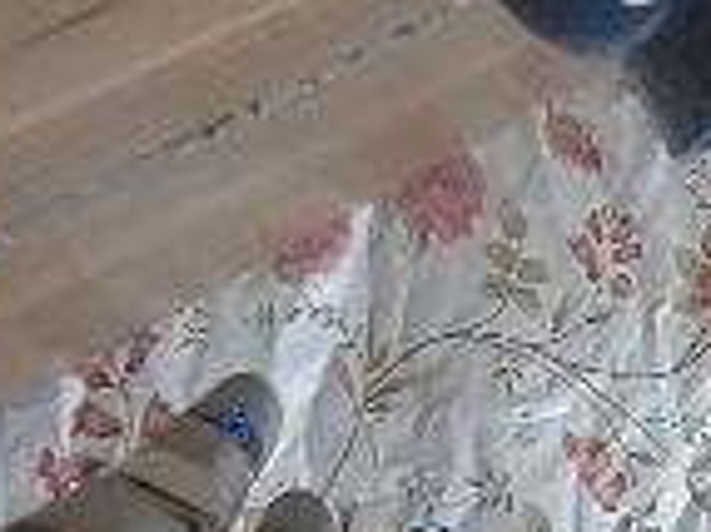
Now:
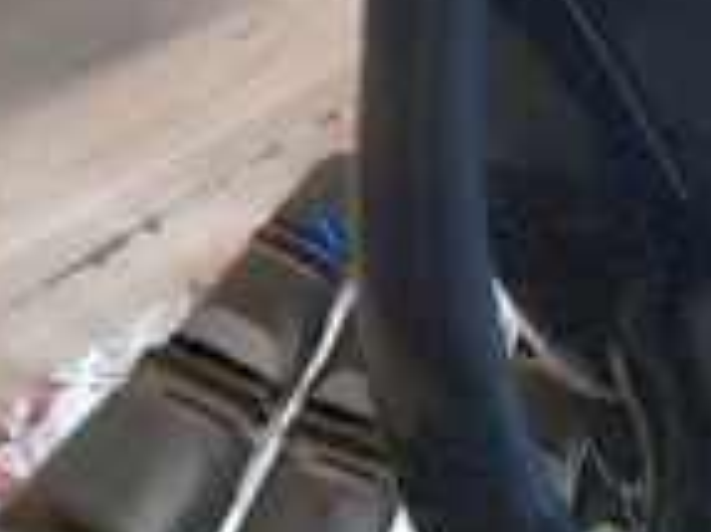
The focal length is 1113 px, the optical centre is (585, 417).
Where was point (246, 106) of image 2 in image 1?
out of view
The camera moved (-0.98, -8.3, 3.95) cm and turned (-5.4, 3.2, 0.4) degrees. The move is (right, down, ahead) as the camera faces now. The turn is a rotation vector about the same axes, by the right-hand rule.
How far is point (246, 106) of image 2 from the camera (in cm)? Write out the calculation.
In image 1: out of view, so can't triangulate
Depth ~ 27.0 cm
